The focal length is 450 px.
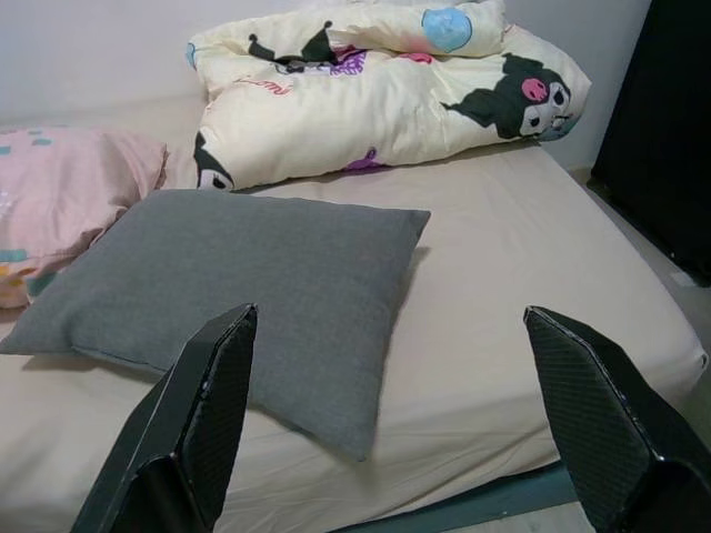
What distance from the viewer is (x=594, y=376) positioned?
3.22 inches

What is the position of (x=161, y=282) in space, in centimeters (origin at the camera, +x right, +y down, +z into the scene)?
(-19.8, 2.0, 45.6)

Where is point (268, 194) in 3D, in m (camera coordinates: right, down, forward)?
(-0.142, -0.110, 0.726)

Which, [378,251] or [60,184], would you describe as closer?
[378,251]

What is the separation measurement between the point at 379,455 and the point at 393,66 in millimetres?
615

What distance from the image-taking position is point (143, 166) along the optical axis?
2.385ft

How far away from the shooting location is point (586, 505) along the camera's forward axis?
85mm

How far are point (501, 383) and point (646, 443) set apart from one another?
0.436 m

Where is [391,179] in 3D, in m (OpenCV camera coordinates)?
(0.059, -0.140, 0.750)

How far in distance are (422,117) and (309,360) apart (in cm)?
48.4

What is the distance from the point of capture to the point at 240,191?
28.81 inches

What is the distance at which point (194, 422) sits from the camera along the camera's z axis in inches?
2.81

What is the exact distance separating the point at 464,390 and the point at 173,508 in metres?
0.439

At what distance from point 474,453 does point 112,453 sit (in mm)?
493

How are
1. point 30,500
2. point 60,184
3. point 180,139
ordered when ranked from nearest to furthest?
point 30,500 < point 60,184 < point 180,139

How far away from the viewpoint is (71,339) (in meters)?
0.462

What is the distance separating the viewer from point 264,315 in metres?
0.425

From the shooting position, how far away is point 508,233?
2.137 feet

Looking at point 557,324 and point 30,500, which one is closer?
point 557,324

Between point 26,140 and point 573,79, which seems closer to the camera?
point 26,140

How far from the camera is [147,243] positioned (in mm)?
492

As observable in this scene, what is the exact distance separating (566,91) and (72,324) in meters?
0.782

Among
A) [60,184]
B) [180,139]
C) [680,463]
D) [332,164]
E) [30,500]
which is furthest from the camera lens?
[180,139]
